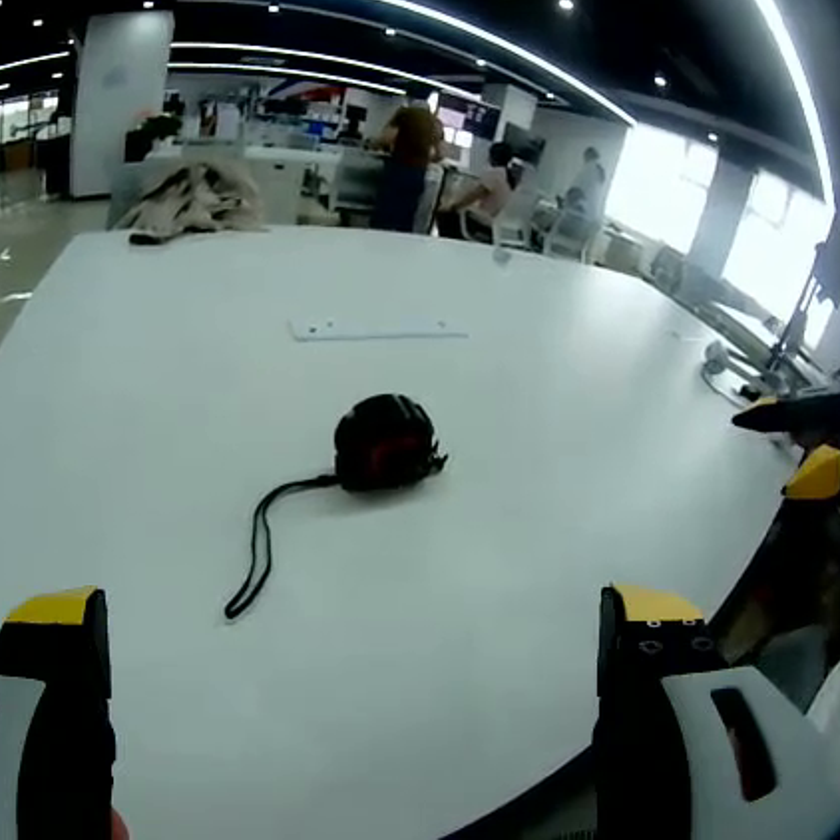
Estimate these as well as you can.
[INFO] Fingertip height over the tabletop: 18.3 cm
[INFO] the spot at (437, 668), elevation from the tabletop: 0.0 cm
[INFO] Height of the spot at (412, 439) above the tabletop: 6.6 cm
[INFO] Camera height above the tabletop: 29.5 cm
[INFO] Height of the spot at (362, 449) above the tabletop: 5.7 cm
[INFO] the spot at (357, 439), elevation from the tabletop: 6.1 cm
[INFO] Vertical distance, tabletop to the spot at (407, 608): 0.0 cm
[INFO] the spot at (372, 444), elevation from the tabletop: 6.3 cm
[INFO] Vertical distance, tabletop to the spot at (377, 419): 7.8 cm
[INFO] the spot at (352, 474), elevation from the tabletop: 2.6 cm
